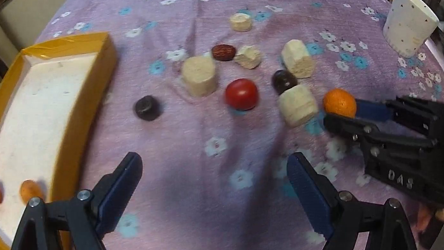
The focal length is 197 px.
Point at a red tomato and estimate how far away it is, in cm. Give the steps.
Location: (241, 94)
Edges: (224, 94), (259, 94)
Size in the image = 259 - 224 = 35 px
Physical size ≈ 3.2 cm
Distance from the camera = focal length · physical size / size in the image = 197 · 3.2 / 35 = 18.0 cm
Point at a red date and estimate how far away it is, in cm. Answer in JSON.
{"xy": [223, 51], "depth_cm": 21.3}
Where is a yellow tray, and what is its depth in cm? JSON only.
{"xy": [101, 83], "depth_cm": 20.3}
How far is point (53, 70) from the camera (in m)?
0.24
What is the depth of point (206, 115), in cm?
18.7
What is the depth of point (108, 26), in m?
0.29
